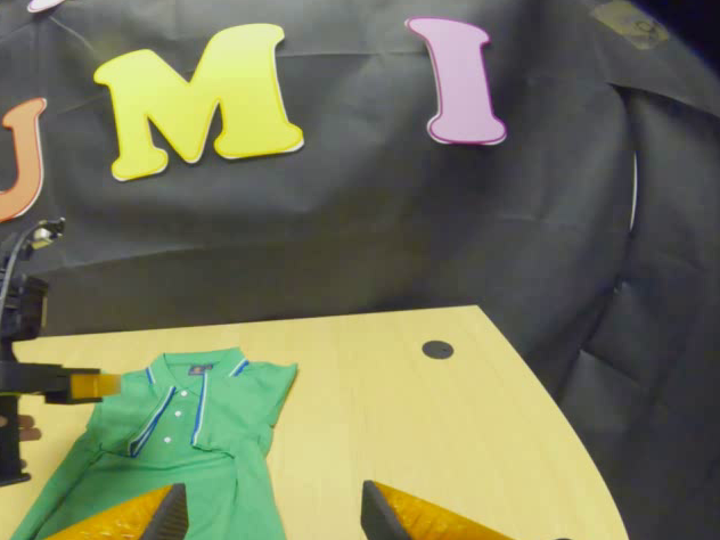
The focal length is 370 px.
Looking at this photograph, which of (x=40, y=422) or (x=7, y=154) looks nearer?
(x=40, y=422)

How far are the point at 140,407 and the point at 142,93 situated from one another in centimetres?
61.7

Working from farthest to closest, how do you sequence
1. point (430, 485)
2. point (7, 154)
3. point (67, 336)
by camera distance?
point (67, 336), point (7, 154), point (430, 485)

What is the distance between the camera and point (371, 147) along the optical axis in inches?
23.94

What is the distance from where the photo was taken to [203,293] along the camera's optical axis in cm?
67.2

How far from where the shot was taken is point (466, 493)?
325 millimetres

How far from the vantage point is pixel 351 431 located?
42.7cm

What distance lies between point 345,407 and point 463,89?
0.632 metres

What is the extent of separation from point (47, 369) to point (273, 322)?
52.0cm

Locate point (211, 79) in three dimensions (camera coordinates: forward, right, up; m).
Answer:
(0.524, -0.222, 0.392)

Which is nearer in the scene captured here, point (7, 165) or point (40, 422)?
point (40, 422)

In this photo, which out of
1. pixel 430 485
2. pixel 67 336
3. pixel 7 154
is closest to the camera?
pixel 430 485

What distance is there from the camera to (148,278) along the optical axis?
638 millimetres

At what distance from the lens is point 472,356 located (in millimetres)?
595

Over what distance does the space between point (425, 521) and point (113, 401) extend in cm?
55.1

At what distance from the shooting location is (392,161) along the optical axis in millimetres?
621

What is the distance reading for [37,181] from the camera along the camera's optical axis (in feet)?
1.680

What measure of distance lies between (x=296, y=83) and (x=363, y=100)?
0.378 feet

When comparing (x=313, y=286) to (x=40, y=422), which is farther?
(x=313, y=286)

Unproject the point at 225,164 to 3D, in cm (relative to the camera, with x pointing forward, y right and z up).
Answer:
(58.5, -21.9, 21.5)

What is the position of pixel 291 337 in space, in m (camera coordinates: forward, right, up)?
(0.655, -0.125, -0.141)

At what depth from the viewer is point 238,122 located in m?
0.561

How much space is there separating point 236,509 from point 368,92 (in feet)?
2.309
